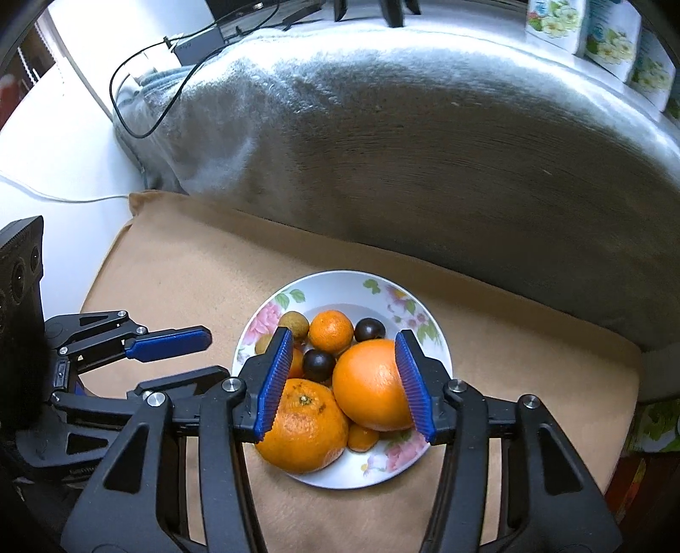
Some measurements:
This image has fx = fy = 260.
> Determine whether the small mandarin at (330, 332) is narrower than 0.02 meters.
No.
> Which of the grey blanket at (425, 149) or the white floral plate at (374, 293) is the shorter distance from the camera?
The grey blanket.
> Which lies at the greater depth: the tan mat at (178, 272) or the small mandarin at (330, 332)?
The tan mat.
